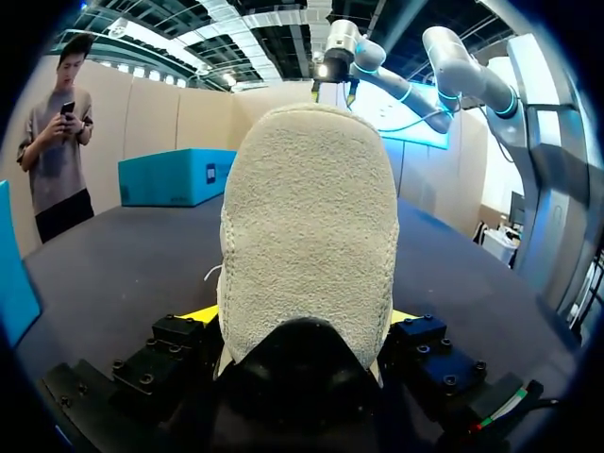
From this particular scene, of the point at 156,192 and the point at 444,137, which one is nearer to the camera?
the point at 156,192

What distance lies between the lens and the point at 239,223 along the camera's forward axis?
6.5 centimetres

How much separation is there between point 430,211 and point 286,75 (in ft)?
15.437

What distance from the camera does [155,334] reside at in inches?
2.18

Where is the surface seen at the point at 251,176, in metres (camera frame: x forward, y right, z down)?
(0.064, -0.016, -0.018)

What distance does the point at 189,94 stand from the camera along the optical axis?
5.955 ft

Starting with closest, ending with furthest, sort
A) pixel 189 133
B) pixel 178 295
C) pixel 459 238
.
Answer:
pixel 178 295
pixel 459 238
pixel 189 133

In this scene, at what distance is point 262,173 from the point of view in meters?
0.064

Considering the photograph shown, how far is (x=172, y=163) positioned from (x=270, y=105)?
232.2cm

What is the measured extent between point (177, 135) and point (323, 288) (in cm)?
272.7

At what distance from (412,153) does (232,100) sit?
2.479 m

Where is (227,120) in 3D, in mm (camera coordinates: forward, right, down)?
(2359, -1016, -1553)

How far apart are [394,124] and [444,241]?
176.2 cm

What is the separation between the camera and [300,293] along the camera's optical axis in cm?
6.1

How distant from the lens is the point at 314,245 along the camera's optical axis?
0.204 feet

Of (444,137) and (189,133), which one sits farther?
(189,133)

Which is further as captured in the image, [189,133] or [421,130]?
[189,133]

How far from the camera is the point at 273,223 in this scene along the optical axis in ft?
0.207

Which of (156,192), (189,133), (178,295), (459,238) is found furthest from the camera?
(189,133)

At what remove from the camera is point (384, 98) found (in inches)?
59.61

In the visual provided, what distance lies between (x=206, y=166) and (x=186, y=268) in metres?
0.365

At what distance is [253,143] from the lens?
0.064m

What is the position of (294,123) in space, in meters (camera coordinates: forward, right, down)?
(0.063, -0.002, -0.038)
